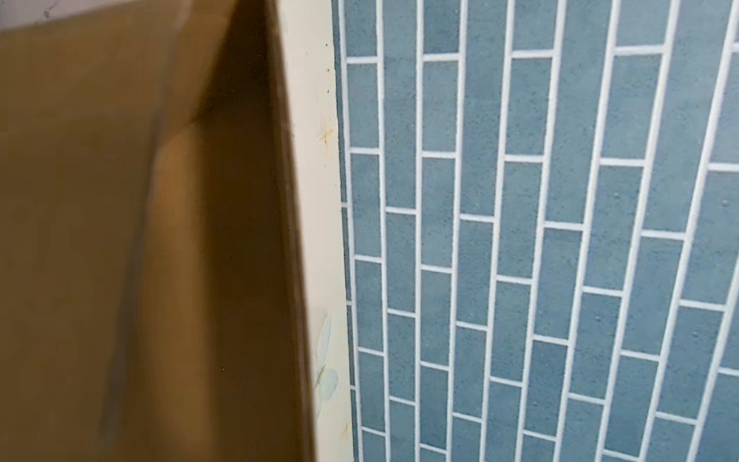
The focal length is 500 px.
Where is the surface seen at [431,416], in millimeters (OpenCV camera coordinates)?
(75, 224, 674)

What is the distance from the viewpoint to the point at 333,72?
1.784ft

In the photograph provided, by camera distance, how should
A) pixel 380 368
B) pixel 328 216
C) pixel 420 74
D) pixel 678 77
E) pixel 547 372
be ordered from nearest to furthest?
pixel 678 77 < pixel 420 74 < pixel 328 216 < pixel 547 372 < pixel 380 368

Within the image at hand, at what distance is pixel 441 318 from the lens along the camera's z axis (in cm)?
61.4

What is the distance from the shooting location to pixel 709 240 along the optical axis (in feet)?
1.631

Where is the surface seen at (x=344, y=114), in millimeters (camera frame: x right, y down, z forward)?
(-31, -122, 559)

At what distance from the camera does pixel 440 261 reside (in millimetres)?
587

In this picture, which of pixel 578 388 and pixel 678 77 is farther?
pixel 578 388

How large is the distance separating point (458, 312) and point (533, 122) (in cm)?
21.8

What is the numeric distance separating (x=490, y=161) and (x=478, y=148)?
1.7 cm

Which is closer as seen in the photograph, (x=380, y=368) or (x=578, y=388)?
(x=578, y=388)

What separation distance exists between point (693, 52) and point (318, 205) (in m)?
0.346

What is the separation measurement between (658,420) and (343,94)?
0.463 m

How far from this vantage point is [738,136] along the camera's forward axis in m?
0.460

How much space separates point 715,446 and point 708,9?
1.321 ft

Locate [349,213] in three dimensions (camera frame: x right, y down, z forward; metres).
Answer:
(-0.028, -0.020, 0.601)

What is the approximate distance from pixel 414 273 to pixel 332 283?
0.319ft

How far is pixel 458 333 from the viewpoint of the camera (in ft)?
2.015

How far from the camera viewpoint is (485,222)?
55.4cm

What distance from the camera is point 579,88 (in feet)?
1.578

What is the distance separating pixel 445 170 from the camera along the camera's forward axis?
547 millimetres

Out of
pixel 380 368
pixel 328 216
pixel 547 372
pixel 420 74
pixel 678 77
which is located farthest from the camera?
pixel 380 368
